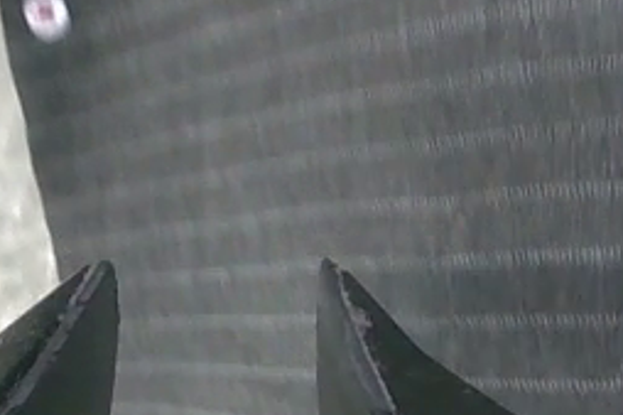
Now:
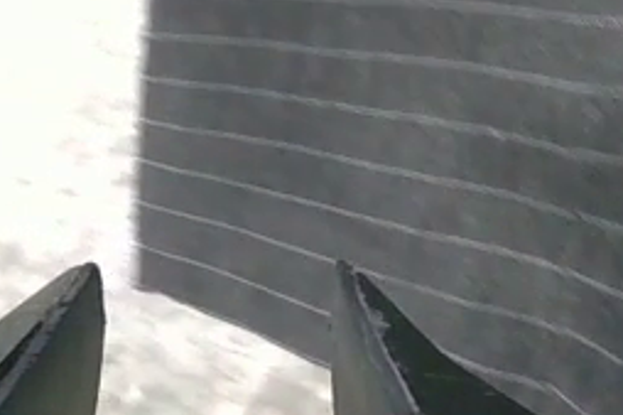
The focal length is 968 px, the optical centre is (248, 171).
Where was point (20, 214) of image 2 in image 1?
out of view
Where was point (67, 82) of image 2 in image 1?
out of view
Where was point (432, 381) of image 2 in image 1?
on the gripper
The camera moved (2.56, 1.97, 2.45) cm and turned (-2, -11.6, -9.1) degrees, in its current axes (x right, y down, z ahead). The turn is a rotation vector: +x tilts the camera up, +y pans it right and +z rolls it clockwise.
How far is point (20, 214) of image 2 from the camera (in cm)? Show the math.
Same point in image 1: out of view, so can't triangulate
Depth by eye ≈ 39.2 cm
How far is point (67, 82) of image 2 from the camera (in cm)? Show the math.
Same point in image 1: out of view, so can't triangulate
Depth by eye ≈ 36.2 cm
